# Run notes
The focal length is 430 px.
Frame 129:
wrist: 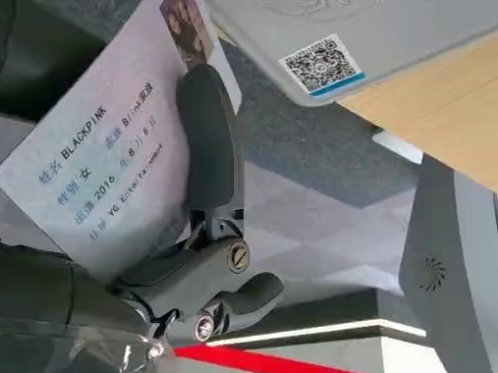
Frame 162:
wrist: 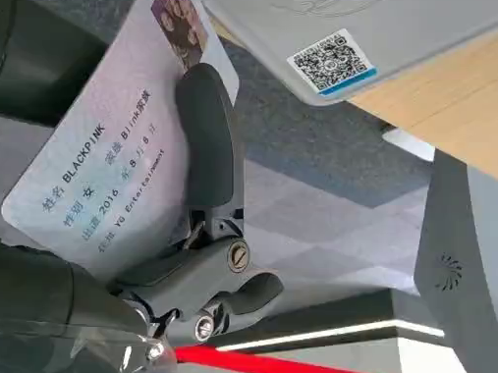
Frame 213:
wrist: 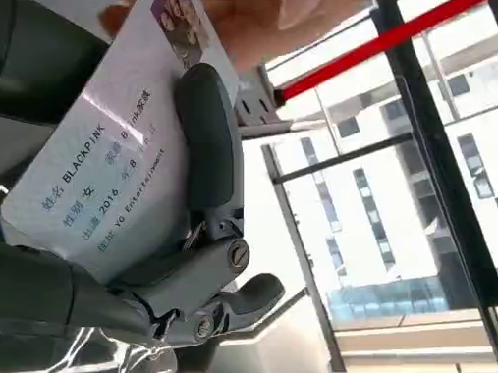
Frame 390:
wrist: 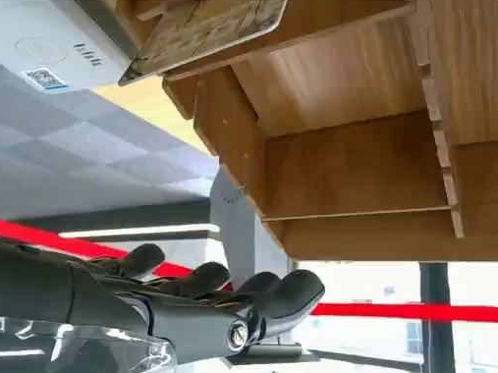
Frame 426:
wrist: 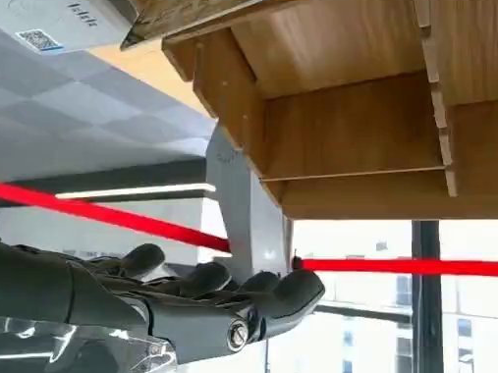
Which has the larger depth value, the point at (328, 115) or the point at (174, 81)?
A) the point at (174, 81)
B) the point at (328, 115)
A)
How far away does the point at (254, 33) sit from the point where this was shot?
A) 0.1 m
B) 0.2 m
B)
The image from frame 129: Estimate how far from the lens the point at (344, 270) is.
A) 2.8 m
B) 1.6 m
A)
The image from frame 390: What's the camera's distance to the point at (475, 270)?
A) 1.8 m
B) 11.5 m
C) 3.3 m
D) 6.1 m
C)
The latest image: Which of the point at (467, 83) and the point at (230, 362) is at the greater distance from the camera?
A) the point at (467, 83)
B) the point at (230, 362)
B)
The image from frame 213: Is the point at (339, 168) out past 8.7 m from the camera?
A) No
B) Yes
A)
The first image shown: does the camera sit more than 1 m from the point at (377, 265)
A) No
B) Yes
B)
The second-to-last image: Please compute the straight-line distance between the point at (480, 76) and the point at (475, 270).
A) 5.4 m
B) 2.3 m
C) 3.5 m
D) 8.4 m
C)
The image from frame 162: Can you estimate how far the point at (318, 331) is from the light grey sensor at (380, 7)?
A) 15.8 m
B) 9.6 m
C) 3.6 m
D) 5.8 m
C)
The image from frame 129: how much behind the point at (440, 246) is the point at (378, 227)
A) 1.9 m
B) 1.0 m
B)
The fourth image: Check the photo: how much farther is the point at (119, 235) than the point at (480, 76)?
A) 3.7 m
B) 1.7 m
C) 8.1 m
A)
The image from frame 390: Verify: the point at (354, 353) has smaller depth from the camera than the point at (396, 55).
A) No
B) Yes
A)
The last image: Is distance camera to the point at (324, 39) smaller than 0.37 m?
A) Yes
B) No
A)
